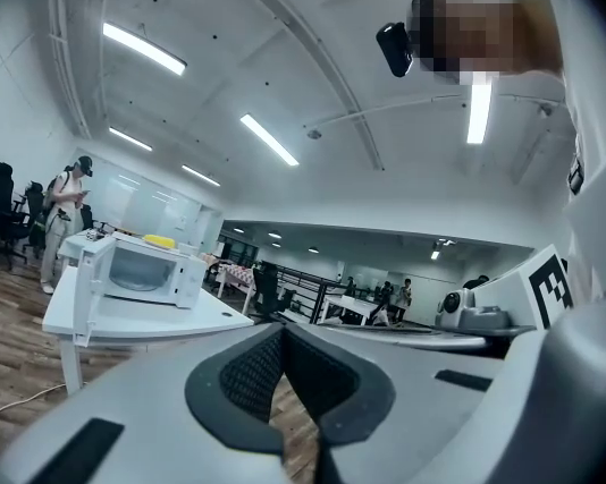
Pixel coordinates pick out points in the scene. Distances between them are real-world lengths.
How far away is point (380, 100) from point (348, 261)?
4.97 m

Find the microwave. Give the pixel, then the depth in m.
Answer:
(142, 271), 0.676 m

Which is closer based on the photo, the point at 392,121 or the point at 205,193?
the point at 392,121

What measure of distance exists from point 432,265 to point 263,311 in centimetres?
554.5

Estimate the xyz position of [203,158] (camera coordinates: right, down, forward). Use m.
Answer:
(-3.071, -2.680, 4.526)

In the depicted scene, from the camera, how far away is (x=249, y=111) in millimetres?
2720

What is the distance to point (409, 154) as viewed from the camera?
2.67m

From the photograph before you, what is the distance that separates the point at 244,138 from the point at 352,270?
537.1 cm

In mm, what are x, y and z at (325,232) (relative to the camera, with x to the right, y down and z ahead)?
(759, -310, 5843)

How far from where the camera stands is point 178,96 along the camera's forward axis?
7.621 ft

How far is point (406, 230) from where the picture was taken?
274.4 cm

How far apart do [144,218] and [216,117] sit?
3561 mm

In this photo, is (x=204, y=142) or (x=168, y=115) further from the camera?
(x=204, y=142)

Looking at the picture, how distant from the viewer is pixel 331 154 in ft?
11.34

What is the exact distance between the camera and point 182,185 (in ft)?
15.06

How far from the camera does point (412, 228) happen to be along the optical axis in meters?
2.70

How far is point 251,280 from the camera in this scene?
119.70 inches

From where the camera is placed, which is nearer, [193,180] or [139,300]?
[139,300]
